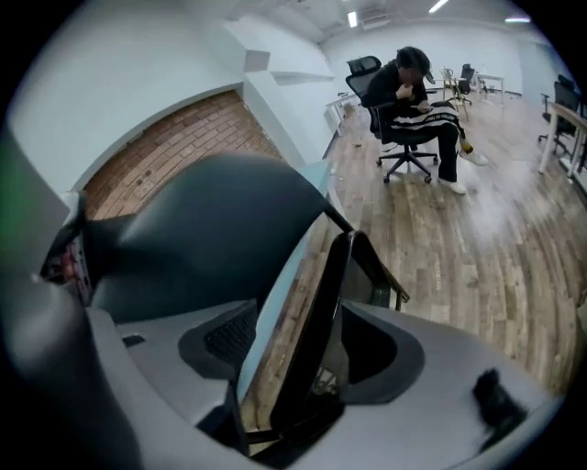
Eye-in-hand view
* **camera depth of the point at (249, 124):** 42 in.
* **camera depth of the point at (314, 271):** 42 in.
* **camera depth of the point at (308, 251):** 48 in.
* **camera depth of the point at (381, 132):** 35 in.
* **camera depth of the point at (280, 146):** 52 in.
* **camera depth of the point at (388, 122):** 32 in.
